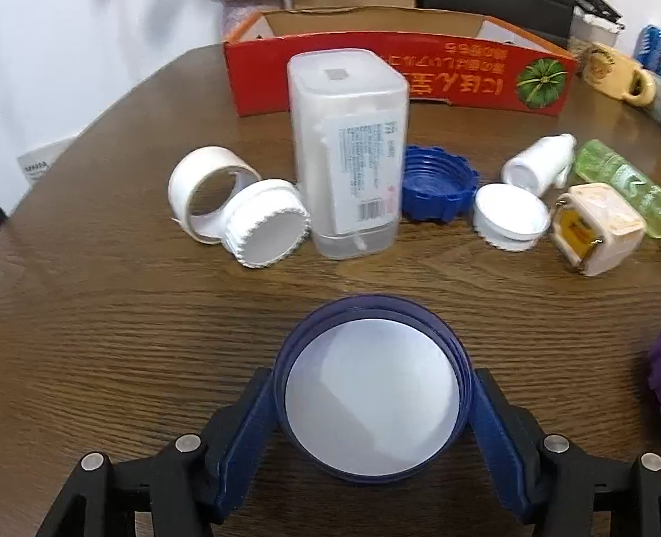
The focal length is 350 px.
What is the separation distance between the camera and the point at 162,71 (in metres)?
0.46

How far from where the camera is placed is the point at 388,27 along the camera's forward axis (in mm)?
401

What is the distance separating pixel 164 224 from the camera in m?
0.19

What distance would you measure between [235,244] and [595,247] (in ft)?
0.54

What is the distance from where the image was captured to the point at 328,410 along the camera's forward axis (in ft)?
0.37

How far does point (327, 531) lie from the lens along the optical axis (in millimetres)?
90

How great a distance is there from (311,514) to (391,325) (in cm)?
7.4

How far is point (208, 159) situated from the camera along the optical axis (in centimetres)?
15.3

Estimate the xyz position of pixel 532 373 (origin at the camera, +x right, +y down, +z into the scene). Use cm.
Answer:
(7.9, 4.2, 12.0)

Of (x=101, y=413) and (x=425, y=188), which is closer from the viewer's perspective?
(x=101, y=413)

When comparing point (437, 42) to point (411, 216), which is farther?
point (437, 42)

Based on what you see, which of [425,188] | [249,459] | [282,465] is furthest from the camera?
[425,188]

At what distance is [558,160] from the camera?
18.4 centimetres

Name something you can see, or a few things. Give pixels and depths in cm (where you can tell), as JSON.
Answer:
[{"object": "dark blue lid", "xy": [371, 390], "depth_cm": 11.6}, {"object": "clear container", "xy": [348, 153]}, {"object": "blue cap", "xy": [437, 184]}]

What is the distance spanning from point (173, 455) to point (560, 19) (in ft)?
2.18

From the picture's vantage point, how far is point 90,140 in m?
0.31

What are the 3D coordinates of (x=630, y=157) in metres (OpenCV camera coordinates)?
(0.290, -0.115, 0.241)

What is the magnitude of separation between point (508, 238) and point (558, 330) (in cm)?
5.2
